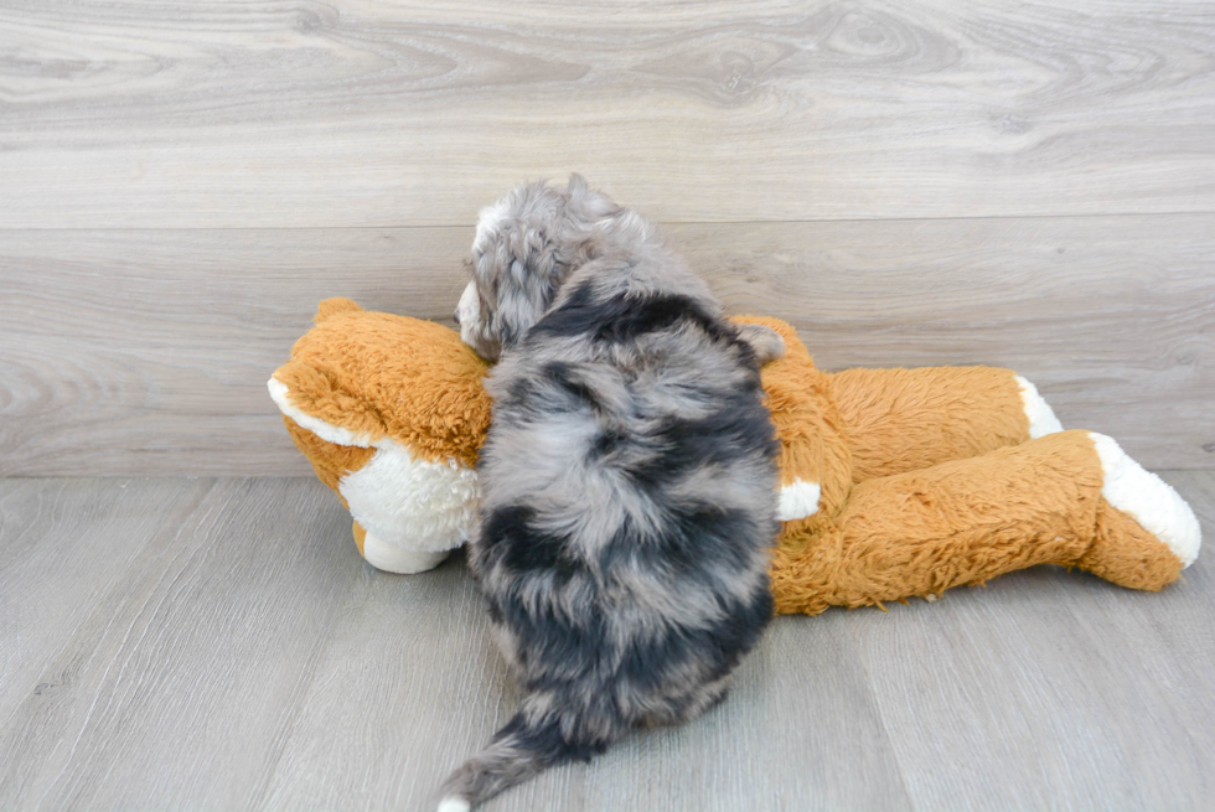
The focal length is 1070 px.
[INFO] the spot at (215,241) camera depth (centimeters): 76
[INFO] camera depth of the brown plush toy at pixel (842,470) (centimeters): 66
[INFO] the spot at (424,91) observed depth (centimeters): 72
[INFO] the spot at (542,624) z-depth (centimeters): 55
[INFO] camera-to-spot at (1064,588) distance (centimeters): 68
